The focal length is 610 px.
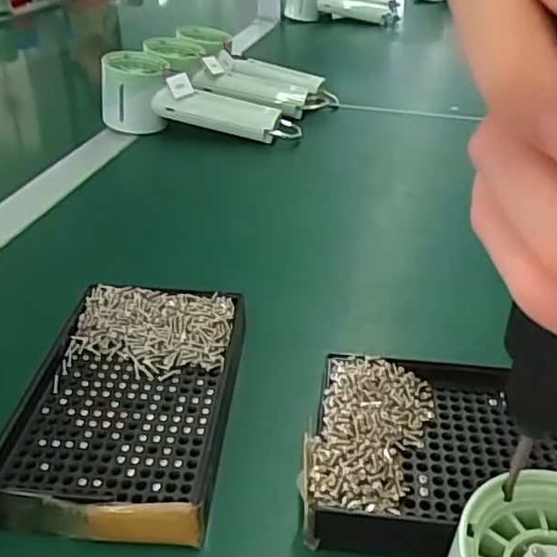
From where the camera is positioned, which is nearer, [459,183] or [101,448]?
[101,448]

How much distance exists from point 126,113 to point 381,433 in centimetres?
43.1

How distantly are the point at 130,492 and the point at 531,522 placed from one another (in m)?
0.15

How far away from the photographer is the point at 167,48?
0.64 m

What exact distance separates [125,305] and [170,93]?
0.996 feet

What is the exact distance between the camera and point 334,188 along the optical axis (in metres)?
0.51

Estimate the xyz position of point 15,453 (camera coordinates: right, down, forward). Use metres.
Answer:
(-0.112, 0.075, 0.262)

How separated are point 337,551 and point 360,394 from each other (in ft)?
0.22

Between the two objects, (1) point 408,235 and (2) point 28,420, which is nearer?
(2) point 28,420

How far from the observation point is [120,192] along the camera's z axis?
1.627 ft

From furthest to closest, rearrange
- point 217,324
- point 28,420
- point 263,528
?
1. point 217,324
2. point 28,420
3. point 263,528

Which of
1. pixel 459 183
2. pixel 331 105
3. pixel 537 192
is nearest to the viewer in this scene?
pixel 537 192

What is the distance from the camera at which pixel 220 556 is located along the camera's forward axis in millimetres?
241

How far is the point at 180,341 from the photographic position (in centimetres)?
31.5

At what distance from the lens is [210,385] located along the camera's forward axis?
0.974ft

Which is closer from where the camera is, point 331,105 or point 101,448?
point 101,448

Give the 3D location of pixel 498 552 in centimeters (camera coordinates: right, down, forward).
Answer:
(6.9, 8.6, 19.0)

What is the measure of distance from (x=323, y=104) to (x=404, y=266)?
286 mm

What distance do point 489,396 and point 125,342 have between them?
0.18m

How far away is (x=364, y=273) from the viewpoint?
0.41 meters

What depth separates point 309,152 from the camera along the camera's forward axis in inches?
22.09

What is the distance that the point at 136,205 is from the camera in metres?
0.48

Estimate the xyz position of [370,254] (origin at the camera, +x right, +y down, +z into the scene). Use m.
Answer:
(0.065, -0.017, 0.424)
